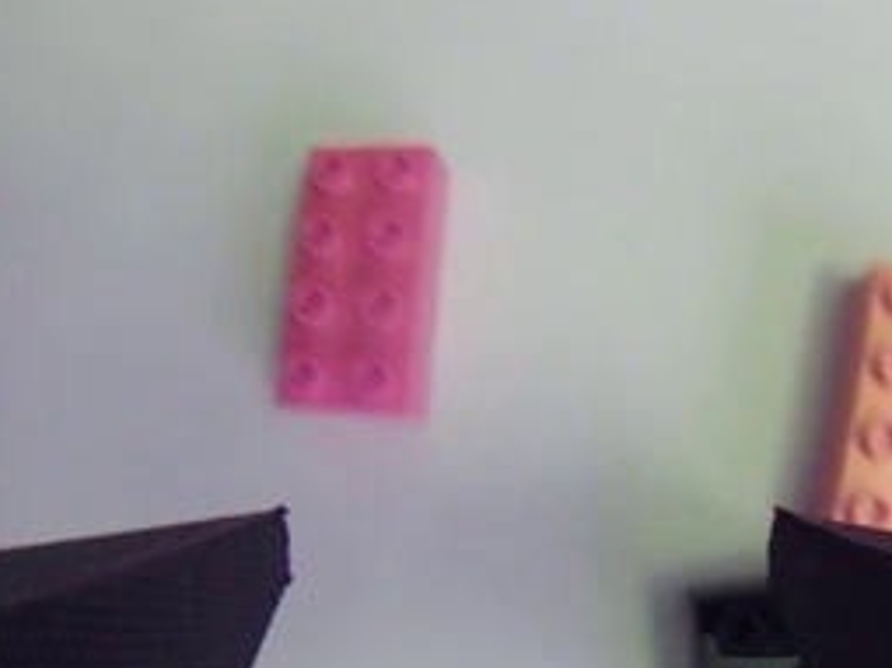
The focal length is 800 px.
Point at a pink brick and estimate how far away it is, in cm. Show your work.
Location: (372, 204)
Opposite edges: (349, 412), (374, 147)
Size in the image = sqrt((374 - 349)^2 + (412 - 147)^2) = 266 px
Real size: about 6.0 cm
Depth = focal length * real size / size in the image = 800 * 6.0 / 266 = 18.0 cm
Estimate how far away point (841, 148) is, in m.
0.189
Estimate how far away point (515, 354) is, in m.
0.186
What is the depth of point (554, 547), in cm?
17.7
